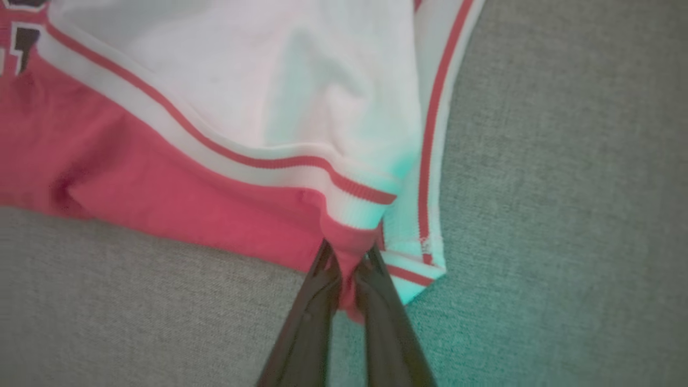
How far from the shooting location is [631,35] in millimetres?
93

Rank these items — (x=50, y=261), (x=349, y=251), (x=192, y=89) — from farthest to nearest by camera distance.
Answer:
1. (x=50, y=261)
2. (x=192, y=89)
3. (x=349, y=251)

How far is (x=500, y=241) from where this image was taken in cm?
9.9

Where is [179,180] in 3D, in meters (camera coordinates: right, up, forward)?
(-0.065, 0.014, 0.104)

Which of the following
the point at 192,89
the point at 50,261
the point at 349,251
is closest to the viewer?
the point at 349,251

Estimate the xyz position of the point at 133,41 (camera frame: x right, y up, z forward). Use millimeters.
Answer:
(-87, 72, 105)

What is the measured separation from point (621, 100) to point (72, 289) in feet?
0.82

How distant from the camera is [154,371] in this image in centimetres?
12.1

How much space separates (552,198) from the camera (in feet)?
0.32

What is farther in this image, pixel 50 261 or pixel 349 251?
pixel 50 261

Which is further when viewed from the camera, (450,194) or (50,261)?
(50,261)

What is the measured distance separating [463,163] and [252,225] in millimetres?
84

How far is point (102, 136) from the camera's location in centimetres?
10.5

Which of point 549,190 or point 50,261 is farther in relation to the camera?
point 50,261

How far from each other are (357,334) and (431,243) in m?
0.05

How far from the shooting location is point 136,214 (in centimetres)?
10.5

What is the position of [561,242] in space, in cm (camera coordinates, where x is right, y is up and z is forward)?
(8.1, -1.0, 9.7)

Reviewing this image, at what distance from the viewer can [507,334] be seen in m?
0.10

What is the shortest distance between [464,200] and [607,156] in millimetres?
56

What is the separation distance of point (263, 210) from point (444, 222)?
0.227 ft

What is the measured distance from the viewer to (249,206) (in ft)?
0.34

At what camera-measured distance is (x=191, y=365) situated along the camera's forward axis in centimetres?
11.8

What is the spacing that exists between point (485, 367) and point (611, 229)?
0.232 ft
